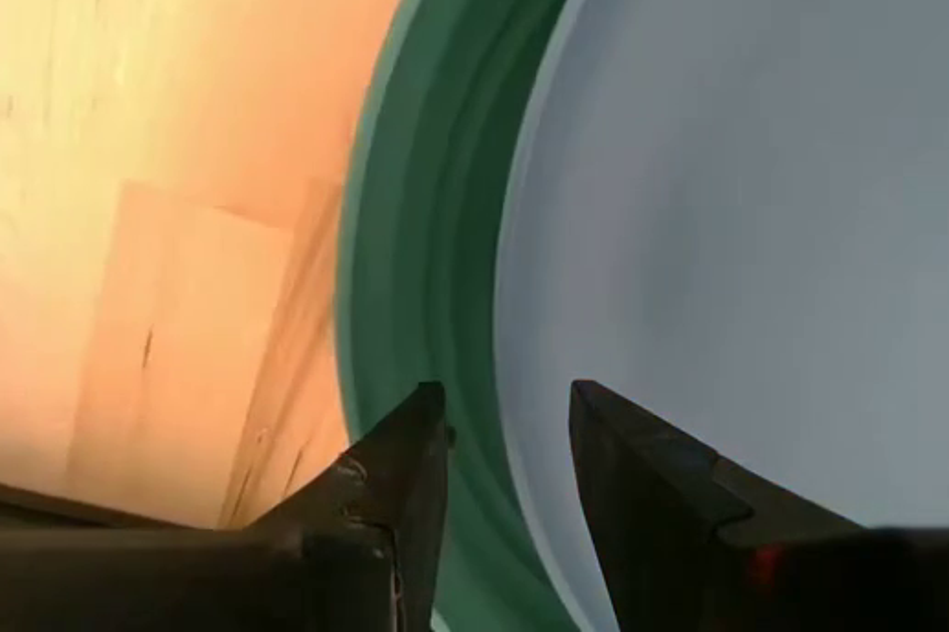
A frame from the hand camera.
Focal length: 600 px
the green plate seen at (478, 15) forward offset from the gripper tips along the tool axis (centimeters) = 4.0
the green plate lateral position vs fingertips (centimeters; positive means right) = -0.5
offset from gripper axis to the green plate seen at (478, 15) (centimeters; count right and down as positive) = (-0.5, -7.0)
